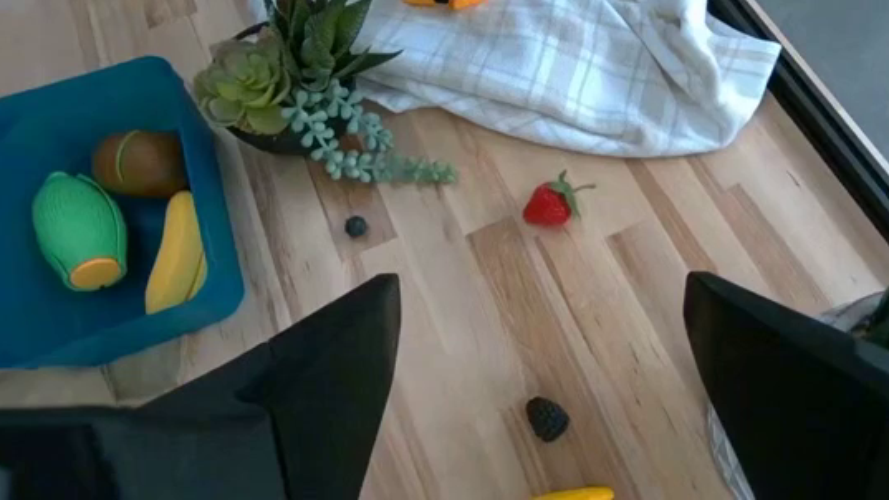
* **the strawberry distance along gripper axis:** 25 cm
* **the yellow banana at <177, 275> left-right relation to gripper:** left
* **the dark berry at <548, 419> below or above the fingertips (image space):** below
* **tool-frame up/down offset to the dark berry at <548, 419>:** down 18 cm
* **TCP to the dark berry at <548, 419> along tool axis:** 17 cm
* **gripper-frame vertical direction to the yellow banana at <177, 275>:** down
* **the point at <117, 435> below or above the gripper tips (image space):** below
